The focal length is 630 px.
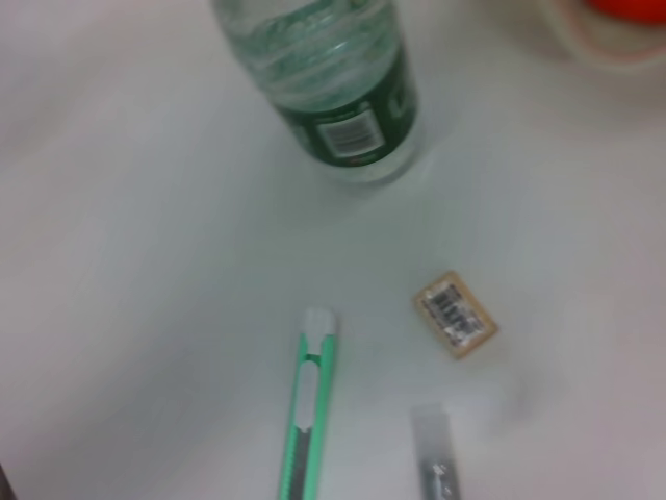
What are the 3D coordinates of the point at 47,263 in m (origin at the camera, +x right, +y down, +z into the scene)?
(-0.151, 0.006, 0.329)

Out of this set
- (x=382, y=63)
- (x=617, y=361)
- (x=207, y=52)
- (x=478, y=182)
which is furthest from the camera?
(x=207, y=52)

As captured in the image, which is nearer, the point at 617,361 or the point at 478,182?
the point at 617,361

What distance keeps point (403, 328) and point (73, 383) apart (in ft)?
0.532

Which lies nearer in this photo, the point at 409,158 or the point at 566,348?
the point at 566,348

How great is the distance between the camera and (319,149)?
25.6 centimetres

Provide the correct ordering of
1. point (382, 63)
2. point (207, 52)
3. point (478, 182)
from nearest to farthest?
point (382, 63) < point (478, 182) < point (207, 52)

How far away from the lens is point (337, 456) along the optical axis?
0.268 m

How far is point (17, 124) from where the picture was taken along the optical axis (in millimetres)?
359

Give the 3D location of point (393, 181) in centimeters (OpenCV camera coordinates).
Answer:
(2.5, -3.3, 29.5)

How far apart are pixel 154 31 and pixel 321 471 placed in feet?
0.823

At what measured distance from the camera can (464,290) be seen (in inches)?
10.36

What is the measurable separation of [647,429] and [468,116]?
0.153m

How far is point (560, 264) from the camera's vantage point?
0.267m

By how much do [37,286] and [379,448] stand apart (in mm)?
193

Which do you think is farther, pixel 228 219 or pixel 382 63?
pixel 228 219

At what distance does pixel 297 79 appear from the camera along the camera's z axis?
0.696ft

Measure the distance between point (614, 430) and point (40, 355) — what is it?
26.4 cm

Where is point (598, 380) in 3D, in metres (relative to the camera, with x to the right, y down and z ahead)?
(0.103, 0.051, 0.252)

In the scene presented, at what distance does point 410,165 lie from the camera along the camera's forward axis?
0.296 m

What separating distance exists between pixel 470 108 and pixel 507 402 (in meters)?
0.134

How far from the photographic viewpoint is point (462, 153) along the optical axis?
11.45 inches

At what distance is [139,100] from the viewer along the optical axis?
34.3cm
